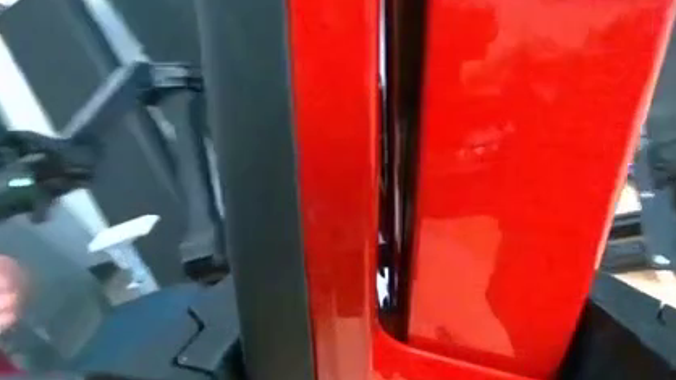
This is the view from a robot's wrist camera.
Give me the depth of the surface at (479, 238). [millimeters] ~65 mm
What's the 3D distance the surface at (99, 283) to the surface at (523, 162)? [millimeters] ~2584 mm
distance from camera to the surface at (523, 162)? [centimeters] ~5.9 cm
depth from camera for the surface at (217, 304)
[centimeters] ~7.7 cm
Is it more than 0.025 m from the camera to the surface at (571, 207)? yes
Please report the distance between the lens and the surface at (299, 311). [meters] ~0.064 m
